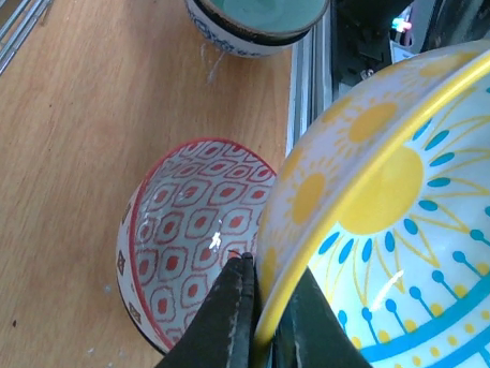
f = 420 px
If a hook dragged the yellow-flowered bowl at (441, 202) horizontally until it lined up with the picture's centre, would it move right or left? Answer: left
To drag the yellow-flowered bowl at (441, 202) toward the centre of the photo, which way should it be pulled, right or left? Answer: left
